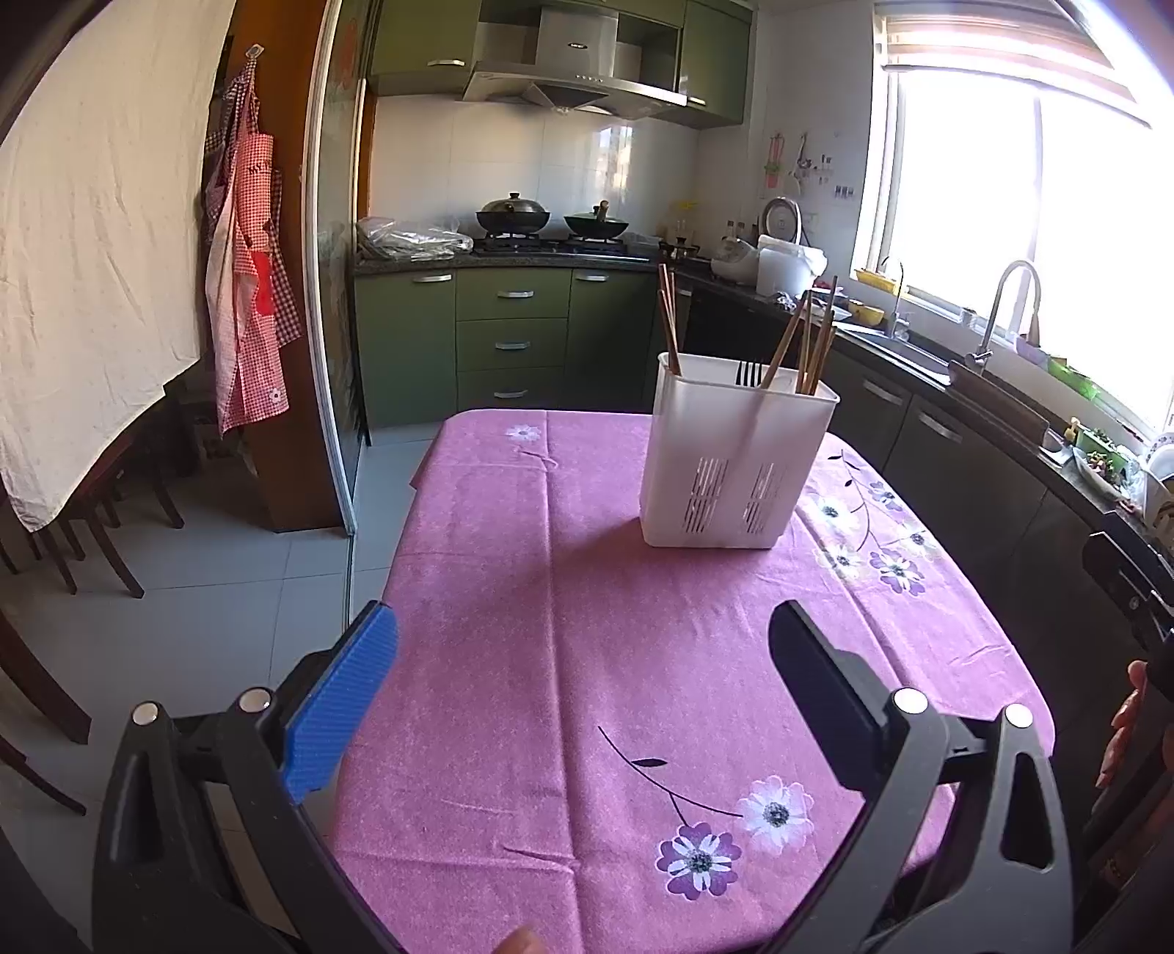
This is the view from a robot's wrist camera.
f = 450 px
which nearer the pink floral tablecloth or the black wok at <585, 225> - The pink floral tablecloth.
